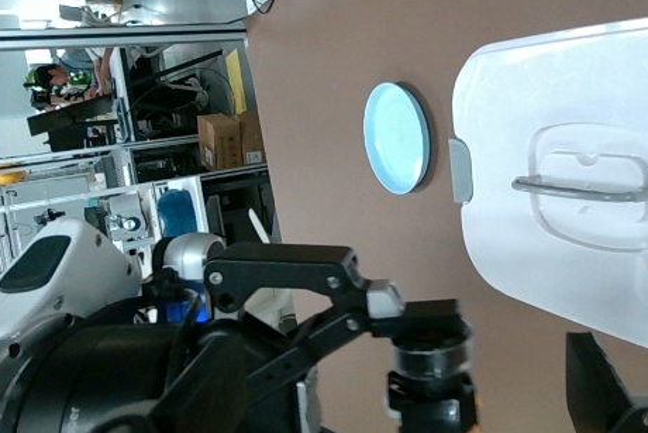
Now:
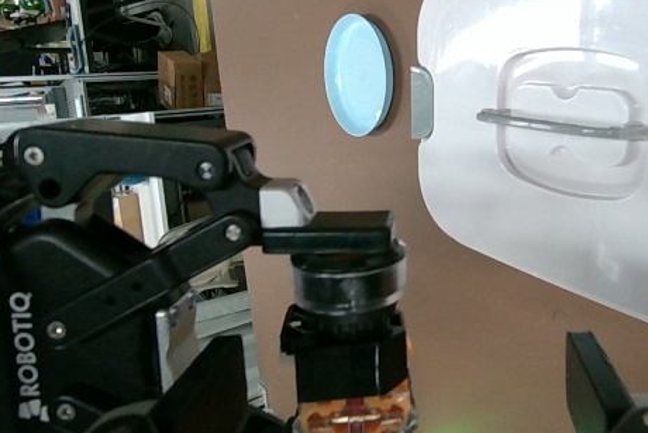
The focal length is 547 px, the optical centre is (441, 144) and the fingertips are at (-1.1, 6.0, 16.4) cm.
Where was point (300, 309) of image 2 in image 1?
[398, 375]
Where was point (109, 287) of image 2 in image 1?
[268, 367]
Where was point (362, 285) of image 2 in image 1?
[443, 358]
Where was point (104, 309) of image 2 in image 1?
[265, 383]
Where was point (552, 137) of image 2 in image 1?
[580, 201]
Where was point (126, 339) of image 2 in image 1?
[276, 403]
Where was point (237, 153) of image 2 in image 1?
[350, 267]
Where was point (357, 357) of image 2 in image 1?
[442, 410]
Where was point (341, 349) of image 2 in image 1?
[431, 404]
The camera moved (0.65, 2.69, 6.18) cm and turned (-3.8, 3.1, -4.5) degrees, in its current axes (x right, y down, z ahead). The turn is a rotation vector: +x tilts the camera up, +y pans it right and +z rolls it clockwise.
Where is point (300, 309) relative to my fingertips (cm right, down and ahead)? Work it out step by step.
In image 1: (398, 375)
Lens distortion: small
Without the rotation = (398, 375) rotated by (3.8, -3.1, 4.5) degrees = (353, 330)
Disparity in x = 353 - 300 = 53 px
Pixels from centre = 353 - 441 = -88 px
Depth = (focal length * move right - pixels from centre * move ahead) / disparity = (547 * 0.65 - (-88) * 6.18) / 53 = (355.55 - (-543.84)) / 53 = 899.39 / 53 = 17.0 cm
Right of the camera = (x - centre x) * depth / focal length = (300 - 441) * 17.0 / 547 = -4.4 cm
Down from the camera = (y - centre y) * depth / focal length = (309 - 144) * 17.0 / 547 = 5.1 cm
From the fingertips = (right, down, depth) - fingertips = (-4.4, 5.1, 17.0) - (-1.1, 6.0, 16.4) = (-3.3, -0.9, 0.6) cm
Would closing now pinch that exact spot? maybe
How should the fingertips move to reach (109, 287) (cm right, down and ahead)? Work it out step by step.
In image 1: (268, 367)
Lens distortion: small
Without the rotation = (268, 367) rotated by (3.8, -3.1, 4.5) degrees = (224, 314)
Disparity in x = 224 - 109 = 115 px
Pixels from centre = 224 - 441 = -217 px
Depth = (focal length * move right - pixels from centre * move ahead) / disparity = (547 * 0.65 - (-217) * 6.18) / 115 = (355.55 - (-1341.06)) / 115 = 1696.61 / 115 = 14.8 cm
Right of the camera = (x - centre x) * depth / focal length = (109 - 441) * 14.8 / 547 = -9.0 cm
Down from the camera = (y - centre y) * depth / focal length = (287 - 144) * 14.8 / 547 = 3.9 cm
From the fingertips = (right, down, depth) - fingertips = (-9.0, 3.9, 14.8) - (-1.1, 6.0, 16.4) = (-7.9, -2.1, -1.6) cm
Would closing now pinch that exact spot? no
